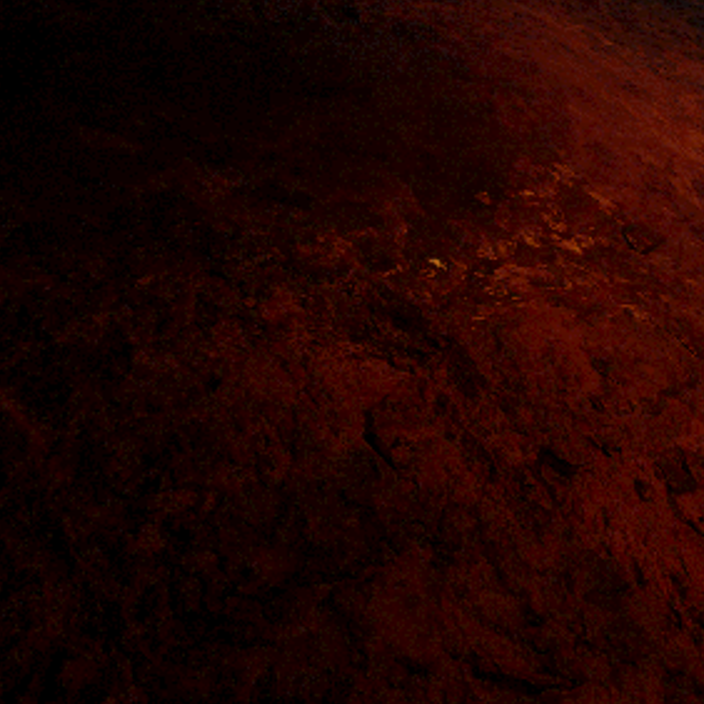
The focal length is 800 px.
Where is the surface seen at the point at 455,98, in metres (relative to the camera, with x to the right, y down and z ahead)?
(0.31, -0.74, 2.29)

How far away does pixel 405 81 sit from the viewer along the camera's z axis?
2.28 metres

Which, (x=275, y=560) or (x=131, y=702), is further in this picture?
(x=275, y=560)

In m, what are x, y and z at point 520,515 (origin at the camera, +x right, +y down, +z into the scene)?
(0.31, 0.29, 1.42)

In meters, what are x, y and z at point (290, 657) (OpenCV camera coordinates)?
(-0.07, 0.41, 1.15)

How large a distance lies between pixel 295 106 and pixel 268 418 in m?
1.05

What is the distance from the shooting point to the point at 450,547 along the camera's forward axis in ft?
4.38

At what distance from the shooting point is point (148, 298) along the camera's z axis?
155 cm

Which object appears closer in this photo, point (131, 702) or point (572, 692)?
point (131, 702)

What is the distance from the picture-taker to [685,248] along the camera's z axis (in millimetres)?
2172

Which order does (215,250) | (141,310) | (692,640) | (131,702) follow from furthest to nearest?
1. (215,250)
2. (141,310)
3. (692,640)
4. (131,702)

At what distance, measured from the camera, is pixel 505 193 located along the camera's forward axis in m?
2.07

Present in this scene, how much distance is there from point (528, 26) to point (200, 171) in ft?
5.45

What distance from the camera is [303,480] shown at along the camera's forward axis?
1369 millimetres

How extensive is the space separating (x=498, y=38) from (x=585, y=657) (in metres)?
2.13

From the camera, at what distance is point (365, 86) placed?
2268mm

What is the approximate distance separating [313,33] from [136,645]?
6.12 feet

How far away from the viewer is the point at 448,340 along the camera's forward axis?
1661 millimetres

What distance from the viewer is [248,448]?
1369mm

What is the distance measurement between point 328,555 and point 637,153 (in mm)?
1763

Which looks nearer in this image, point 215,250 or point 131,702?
point 131,702

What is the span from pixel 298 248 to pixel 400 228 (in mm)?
272

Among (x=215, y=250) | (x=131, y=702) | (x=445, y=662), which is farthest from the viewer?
(x=215, y=250)
